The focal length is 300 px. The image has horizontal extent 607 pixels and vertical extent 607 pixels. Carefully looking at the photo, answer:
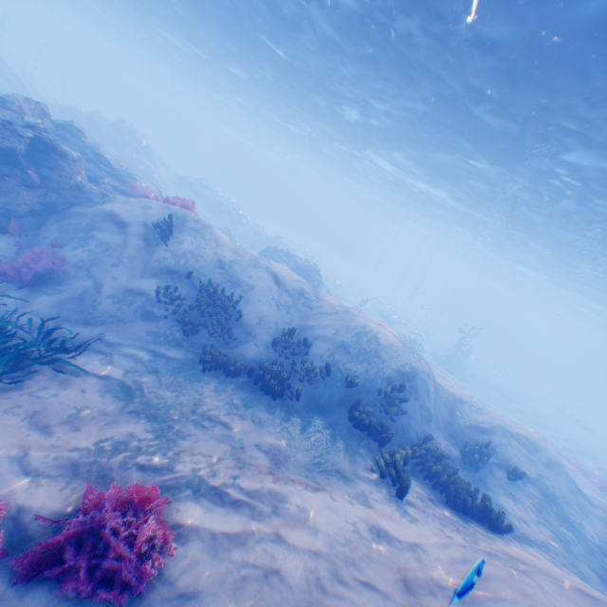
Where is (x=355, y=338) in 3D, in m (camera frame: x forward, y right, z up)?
(10.51, 1.79, -1.20)

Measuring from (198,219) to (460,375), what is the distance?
32318mm

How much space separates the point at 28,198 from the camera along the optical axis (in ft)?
31.3

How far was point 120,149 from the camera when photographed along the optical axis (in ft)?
87.6

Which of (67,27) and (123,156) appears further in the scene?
(67,27)

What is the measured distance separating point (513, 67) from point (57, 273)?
51.9ft

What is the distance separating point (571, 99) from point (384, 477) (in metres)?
13.0

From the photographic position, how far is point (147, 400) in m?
6.80

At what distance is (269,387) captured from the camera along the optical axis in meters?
8.38

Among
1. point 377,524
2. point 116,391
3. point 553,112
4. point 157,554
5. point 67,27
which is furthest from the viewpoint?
point 67,27

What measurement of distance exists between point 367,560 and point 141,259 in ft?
32.5

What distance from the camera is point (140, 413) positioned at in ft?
20.9

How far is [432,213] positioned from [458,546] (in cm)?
3767

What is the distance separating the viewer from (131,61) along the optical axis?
168ft

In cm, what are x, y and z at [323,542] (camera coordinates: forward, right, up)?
(470, 32, -370)

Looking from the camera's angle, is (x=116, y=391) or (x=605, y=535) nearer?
(x=116, y=391)

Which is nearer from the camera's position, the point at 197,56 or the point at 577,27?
the point at 577,27

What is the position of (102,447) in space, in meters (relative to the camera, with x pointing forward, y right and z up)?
(5.29, -3.50, -2.51)

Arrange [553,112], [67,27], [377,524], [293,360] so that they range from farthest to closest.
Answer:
[67,27]
[553,112]
[293,360]
[377,524]

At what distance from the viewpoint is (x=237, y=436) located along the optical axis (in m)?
6.41

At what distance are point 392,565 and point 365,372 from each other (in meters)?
5.39

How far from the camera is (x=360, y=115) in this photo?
2034 cm

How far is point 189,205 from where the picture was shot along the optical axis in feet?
41.3
